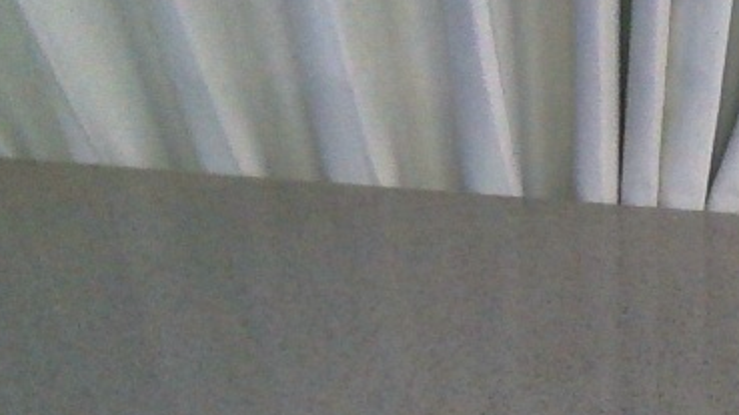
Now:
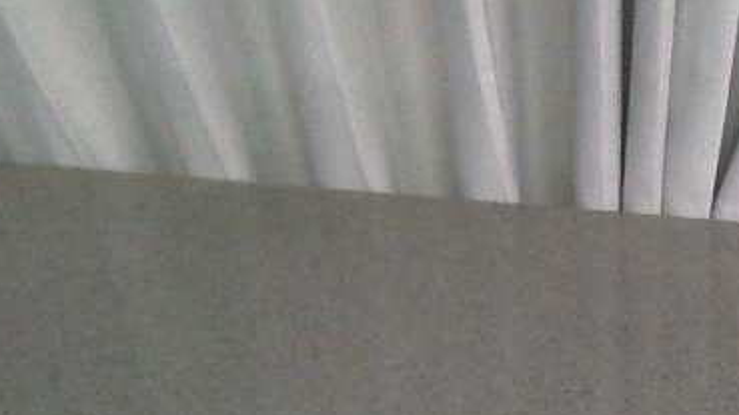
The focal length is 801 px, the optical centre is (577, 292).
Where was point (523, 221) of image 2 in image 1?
[526, 213]
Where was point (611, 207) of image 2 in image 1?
[610, 200]
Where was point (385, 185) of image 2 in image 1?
[393, 180]
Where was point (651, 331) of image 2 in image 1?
[648, 313]
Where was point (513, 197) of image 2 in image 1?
[516, 191]
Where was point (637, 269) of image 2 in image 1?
[635, 256]
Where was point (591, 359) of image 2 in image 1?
[591, 339]
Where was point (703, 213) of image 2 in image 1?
[698, 205]
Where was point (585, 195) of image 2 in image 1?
[585, 189]
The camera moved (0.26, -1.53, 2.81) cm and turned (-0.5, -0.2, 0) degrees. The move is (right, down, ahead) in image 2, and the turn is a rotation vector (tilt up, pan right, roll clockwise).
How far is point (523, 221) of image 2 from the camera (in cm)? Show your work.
Same point in image 1: (526, 213)
Lens distortion: small
Corrected for the turn = (526, 213) rotated by (0.5, 0.2, 0) degrees = (529, 206)
Parallax in y = 206 - 221 = -15 px
Pixels from centre = 206 - 292 = -86 px
Depth = (focal length * move down - pixels from centre * move ahead) / parallax = (801 * (-1.53) - (-86) * 2.81) / (-15) = (-1225.53 - (-241.66)) / (-15) = -983.87 / (-15) = 65.6 cm
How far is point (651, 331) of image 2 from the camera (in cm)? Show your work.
Same point in image 1: (648, 313)
Lens distortion: small
Corrected for the turn = (648, 313) rotated by (0.5, 0.2, 0) degrees = (651, 306)
Parallax in y = 306 - 331 = -25 px
Pixels from centre = 306 - 292 = 14 px
Depth = (focal length * move down - pixels from centre * move ahead) / parallax = (801 * (-1.53) - 14 * 2.81) / (-25) = (-1225.53 - 39.34) / (-25) = -1264.87 / (-25) = 50.6 cm
